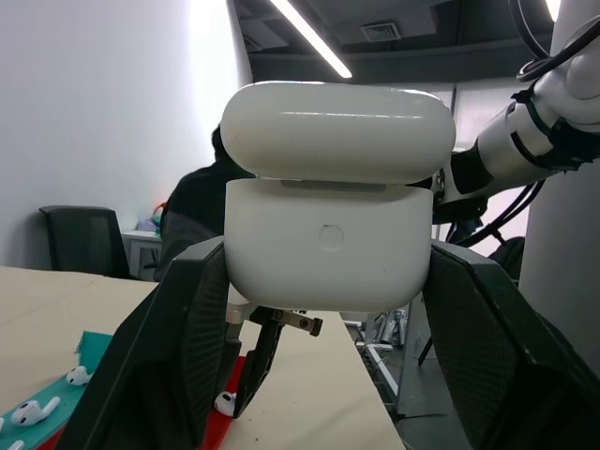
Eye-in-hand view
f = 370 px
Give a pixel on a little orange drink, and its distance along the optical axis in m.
I don't see the little orange drink anywhere in the frame.
Which sits closer to the camera, point (330, 418) or the case at (327, 244), in this frame?
The case at (327, 244).
